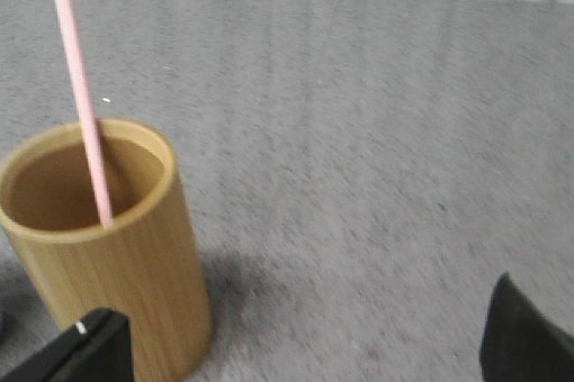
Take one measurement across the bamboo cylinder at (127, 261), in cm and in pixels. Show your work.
True size ≈ 14.9 cm
Edge pixels: (54, 128), (188, 372)
Size in pixels = √((188 - 54)² + (372 - 128)²) = 278 px
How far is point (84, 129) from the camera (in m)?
0.266
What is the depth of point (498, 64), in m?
0.554
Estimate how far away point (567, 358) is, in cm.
8.6
